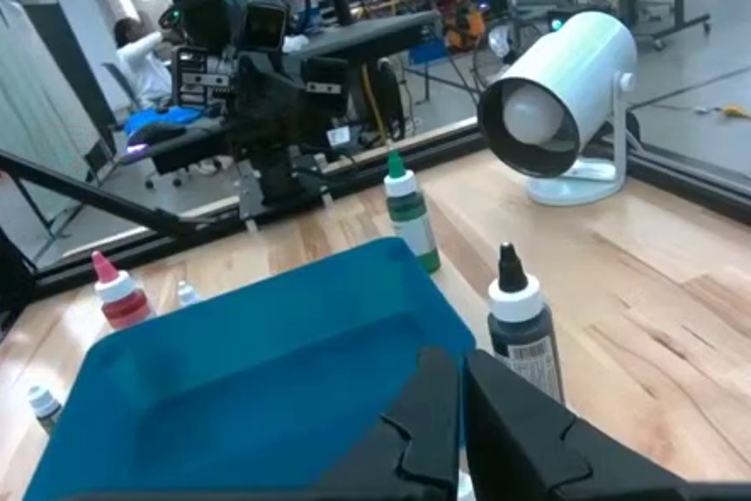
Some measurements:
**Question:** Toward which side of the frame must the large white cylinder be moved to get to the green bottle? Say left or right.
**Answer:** left

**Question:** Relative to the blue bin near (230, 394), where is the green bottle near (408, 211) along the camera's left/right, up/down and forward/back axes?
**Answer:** 14.1 cm to the right, 15.1 cm up, 5.7 cm forward

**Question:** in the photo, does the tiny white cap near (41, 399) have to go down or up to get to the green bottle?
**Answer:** up

